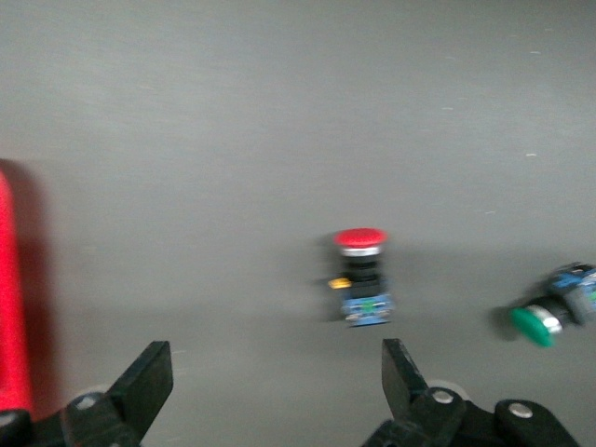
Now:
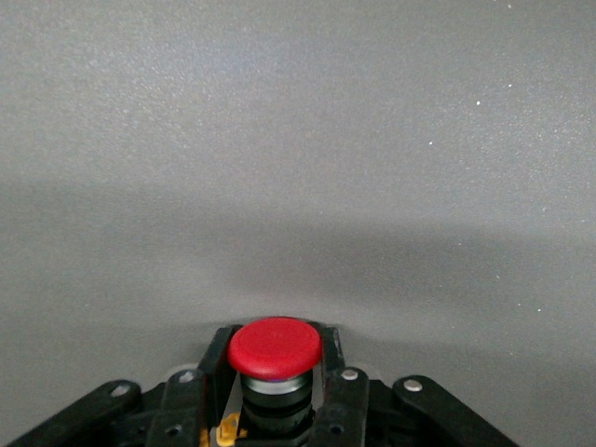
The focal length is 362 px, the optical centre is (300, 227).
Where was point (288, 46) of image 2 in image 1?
[349, 89]
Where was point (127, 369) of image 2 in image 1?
[273, 266]
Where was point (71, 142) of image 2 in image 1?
[242, 146]
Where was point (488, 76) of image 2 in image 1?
[449, 96]
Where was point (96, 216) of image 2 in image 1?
[256, 184]
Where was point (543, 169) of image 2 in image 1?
[481, 140]
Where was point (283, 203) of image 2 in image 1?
[352, 168]
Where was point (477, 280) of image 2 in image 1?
[454, 201]
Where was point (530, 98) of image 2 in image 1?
[471, 105]
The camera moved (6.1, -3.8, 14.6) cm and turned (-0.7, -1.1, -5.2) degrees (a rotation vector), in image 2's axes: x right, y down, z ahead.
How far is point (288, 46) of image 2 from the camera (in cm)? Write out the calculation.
Same point in image 1: (349, 89)
Lens distortion: small
Corrected for the turn = (349, 89) rotated by (0.7, 1.1, 5.2) degrees = (369, 89)
Parallax in x = 369 - 288 = 81 px
Pixels from centre = 369 - 300 = 69 px
Depth = (focal length * move right - pixels from centre * move ahead) / parallax = (362 * 6.1 - 69 * 14.6) / 81 = (2208.2 - 1007.4) / 81 = 1200.8 / 81 = 14.8 cm
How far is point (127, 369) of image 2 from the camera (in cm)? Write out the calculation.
Same point in image 1: (273, 266)
Lens distortion: small
Corrected for the turn = (273, 266) rotated by (0.7, 1.1, 5.2) degrees = (277, 259)
Parallax in x = 277 - 127 = 150 px
Pixels from centre = 277 - 300 = -23 px
Depth = (focal length * move right - pixels from centre * move ahead) / parallax = (362 * 6.1 - (-23) * 14.6) / 150 = (2208.2 - (-335.8)) / 150 = 2544 / 150 = 17.0 cm
